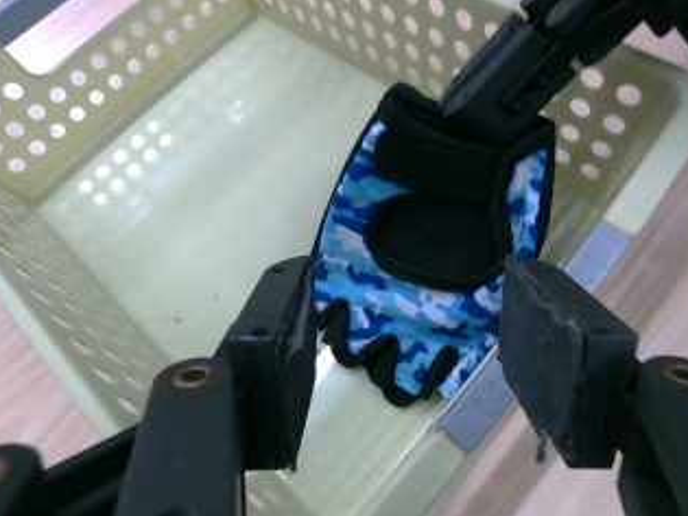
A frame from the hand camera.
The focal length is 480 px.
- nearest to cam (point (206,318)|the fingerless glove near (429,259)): the fingerless glove near (429,259)
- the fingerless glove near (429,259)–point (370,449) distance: 8.6 cm
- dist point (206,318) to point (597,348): 21.3 cm
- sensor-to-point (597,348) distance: 6.1 cm
